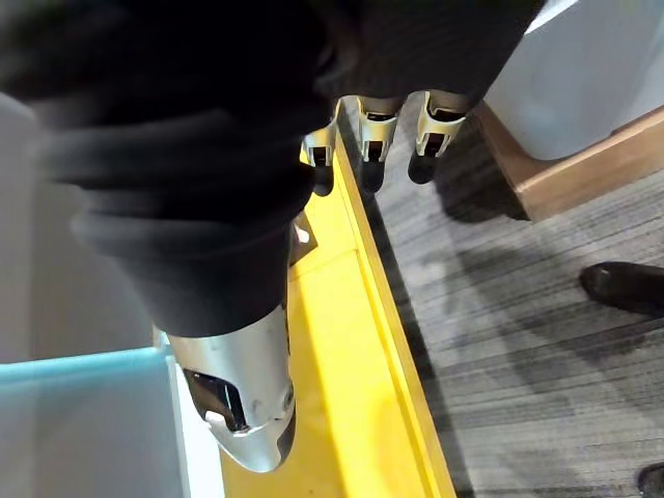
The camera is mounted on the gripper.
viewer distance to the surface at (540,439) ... 51 centimetres
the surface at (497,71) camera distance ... 7 centimetres
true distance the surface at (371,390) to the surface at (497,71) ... 45 centimetres
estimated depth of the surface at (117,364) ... 86 centimetres
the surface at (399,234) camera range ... 69 centimetres
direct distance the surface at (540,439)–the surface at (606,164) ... 43 centimetres
